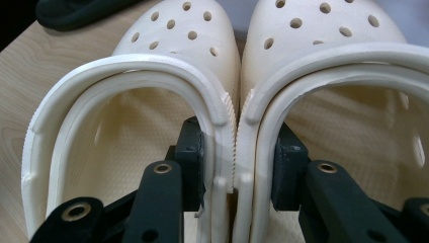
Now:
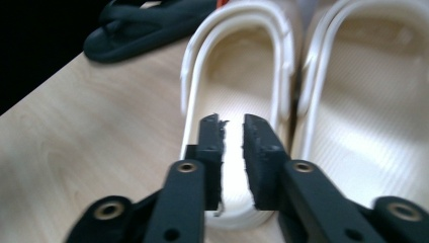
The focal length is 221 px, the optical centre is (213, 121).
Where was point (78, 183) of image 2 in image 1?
hidden
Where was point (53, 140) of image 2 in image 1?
[16, 123]
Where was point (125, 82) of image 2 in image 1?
[95, 48]
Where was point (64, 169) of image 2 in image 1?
hidden
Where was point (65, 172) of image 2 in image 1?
hidden
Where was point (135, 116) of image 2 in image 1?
hidden
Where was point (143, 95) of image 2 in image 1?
hidden
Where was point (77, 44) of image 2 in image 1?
[27, 12]
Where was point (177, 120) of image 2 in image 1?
hidden
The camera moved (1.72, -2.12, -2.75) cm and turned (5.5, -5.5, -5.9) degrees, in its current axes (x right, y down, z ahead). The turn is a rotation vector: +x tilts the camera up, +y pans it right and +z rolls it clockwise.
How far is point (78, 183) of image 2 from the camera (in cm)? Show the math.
Match in image 1: hidden, so can't triangulate
Depth by eye ≈ 25.4 cm
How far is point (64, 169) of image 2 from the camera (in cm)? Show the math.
Match in image 1: hidden, so can't triangulate
Depth by eye ≈ 27.1 cm
